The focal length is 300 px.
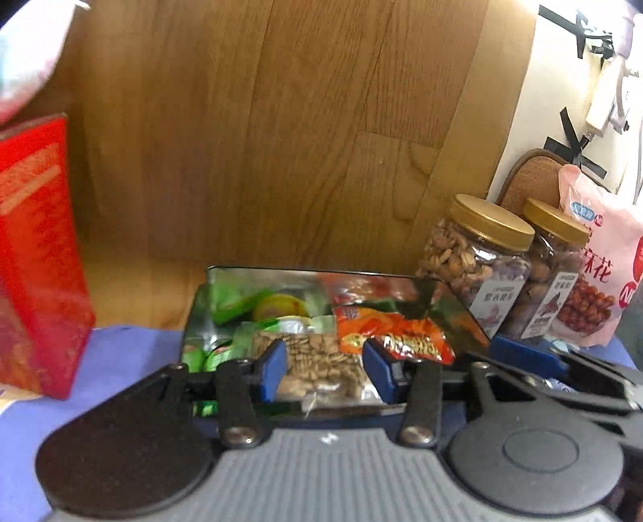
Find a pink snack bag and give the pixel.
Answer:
(603, 257)

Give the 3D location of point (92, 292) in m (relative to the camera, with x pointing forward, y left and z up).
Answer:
(0.232, 0.239, -0.017)

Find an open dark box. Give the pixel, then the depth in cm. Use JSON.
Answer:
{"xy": [306, 277], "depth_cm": 24.1}

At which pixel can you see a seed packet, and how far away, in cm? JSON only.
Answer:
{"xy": [318, 361], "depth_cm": 18.0}

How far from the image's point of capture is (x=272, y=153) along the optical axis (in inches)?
9.15

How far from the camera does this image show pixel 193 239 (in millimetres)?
261

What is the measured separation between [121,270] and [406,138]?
0.305 meters

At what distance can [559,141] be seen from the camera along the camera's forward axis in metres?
0.283

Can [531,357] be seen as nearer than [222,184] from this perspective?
Yes

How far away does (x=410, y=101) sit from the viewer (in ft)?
0.735

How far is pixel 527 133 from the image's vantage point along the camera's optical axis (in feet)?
0.885

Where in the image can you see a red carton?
[36, 257]

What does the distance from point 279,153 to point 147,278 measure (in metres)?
0.180

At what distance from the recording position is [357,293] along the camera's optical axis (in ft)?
0.849

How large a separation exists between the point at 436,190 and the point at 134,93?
0.302 metres

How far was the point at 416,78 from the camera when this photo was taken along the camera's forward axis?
0.209 metres

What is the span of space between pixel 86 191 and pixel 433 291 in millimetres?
338

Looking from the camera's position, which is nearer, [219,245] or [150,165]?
[150,165]

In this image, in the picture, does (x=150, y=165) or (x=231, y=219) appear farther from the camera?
(x=231, y=219)

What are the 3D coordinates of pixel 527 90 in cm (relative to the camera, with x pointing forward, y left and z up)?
(23.5, -22.5, 21.1)

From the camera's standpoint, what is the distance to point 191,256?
270 mm

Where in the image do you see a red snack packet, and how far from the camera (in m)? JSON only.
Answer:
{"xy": [394, 337], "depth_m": 0.218}
